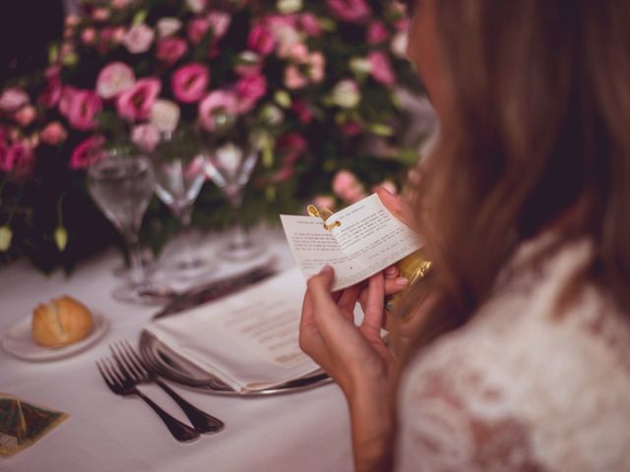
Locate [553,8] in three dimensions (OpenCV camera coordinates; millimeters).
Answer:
(215, -206, 618)

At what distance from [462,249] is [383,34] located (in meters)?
1.42

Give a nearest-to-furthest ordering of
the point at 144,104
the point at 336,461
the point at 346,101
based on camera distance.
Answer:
the point at 336,461 → the point at 144,104 → the point at 346,101

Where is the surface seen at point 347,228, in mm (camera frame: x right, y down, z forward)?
(52, -12, 1086)

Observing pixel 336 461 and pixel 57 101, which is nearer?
pixel 336 461

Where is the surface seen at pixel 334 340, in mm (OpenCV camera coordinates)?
(26, 141, 920)

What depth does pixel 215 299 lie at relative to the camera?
137 centimetres

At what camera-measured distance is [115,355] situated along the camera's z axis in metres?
1.21

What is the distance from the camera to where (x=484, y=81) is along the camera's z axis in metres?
0.65

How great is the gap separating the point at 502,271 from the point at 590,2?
274 millimetres

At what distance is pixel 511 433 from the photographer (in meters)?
0.63

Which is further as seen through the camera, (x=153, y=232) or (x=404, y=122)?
(x=404, y=122)

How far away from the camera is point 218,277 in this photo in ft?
5.16

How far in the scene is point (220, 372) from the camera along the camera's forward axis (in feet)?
3.67

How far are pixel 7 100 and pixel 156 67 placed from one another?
335 millimetres

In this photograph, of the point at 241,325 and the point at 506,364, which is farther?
the point at 241,325

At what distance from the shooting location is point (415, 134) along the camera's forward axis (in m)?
2.28

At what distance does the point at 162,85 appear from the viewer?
1.61m

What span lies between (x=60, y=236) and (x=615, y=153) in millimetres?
1218

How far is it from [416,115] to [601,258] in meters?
1.79

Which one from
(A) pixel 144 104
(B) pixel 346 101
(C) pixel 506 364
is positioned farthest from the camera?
(B) pixel 346 101

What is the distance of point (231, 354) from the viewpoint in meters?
1.18

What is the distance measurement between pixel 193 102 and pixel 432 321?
102 cm
